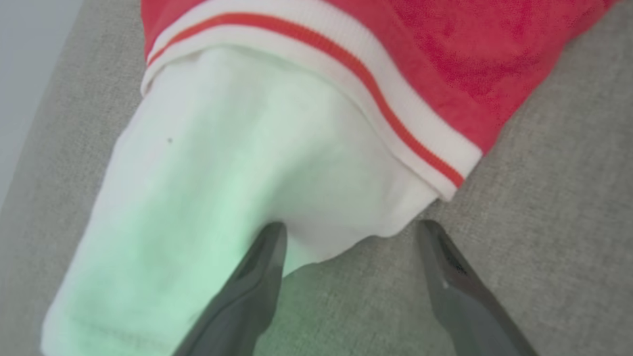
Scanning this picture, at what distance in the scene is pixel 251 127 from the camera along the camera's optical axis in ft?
0.282

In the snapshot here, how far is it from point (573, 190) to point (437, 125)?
4.7 cm

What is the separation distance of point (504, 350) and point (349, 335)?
6.4 centimetres

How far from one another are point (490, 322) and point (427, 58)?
69mm

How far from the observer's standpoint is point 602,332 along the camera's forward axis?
0.084 metres

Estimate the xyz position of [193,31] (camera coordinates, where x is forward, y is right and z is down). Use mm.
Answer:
(90, -32, -38)

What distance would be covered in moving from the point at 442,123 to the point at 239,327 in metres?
0.073

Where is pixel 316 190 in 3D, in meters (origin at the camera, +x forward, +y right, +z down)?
(0.094, 0.000, 0.004)

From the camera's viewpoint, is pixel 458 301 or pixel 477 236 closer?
pixel 458 301

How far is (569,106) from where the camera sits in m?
0.094

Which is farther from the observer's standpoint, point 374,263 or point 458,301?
point 374,263

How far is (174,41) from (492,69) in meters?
0.090

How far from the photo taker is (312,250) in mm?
112

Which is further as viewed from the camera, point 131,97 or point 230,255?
point 131,97

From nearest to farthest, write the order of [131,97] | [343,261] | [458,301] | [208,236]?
[458,301] → [208,236] → [343,261] → [131,97]

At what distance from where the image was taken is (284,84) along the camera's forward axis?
8.4cm

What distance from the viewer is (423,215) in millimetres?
108

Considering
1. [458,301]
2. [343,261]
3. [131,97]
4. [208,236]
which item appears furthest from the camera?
[131,97]

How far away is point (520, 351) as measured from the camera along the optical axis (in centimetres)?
5.7

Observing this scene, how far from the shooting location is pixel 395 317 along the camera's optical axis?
0.108 metres

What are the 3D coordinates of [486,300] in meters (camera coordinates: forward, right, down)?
(0.068, 0.037, 0.027)

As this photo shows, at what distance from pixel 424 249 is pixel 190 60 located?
0.269 ft

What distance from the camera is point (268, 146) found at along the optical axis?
0.086 metres
